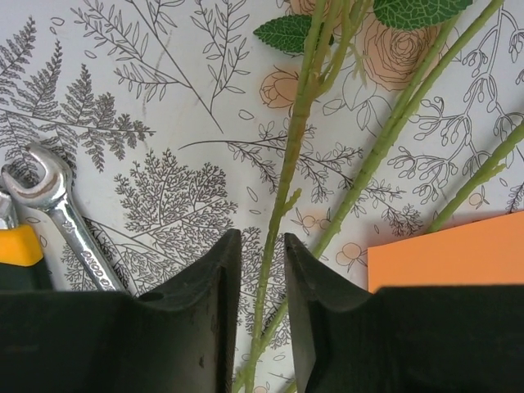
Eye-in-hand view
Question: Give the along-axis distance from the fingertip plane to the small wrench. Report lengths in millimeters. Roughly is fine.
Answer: 16 mm

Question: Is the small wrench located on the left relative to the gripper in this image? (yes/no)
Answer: yes

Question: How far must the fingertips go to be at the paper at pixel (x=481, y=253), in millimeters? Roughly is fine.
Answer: 124 mm

